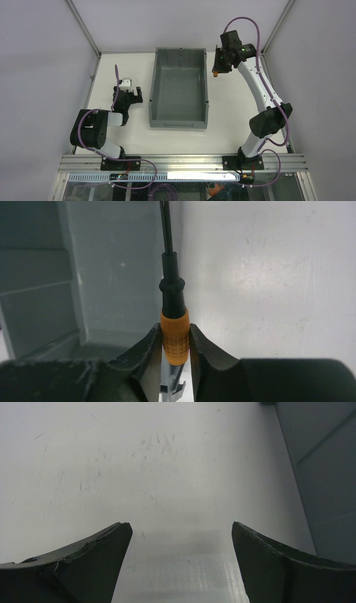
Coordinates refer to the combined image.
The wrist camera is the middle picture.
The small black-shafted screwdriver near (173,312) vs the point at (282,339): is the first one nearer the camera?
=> yes
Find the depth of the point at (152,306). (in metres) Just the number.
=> 0.406
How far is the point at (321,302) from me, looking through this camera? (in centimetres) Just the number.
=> 33.5
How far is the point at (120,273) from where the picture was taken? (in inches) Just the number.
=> 15.8
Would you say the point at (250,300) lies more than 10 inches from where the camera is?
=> yes
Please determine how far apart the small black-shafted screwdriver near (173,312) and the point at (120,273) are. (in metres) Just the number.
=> 0.315
